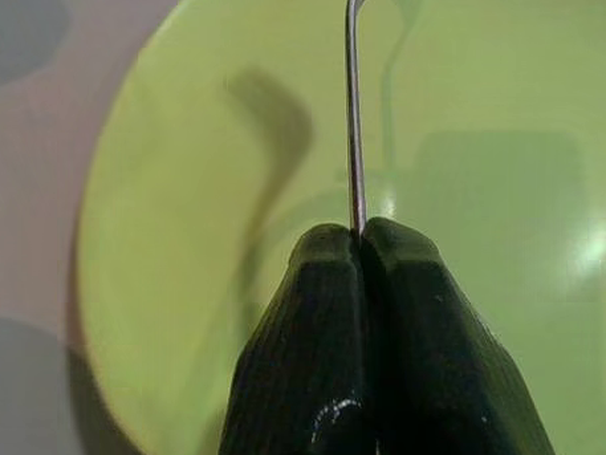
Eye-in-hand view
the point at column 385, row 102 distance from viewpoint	19 centimetres
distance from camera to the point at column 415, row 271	7 centimetres
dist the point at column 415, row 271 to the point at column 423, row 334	1 centimetre
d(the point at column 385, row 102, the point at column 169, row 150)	8 centimetres
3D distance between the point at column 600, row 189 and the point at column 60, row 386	17 centimetres
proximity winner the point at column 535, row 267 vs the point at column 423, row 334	The point at column 423, row 334
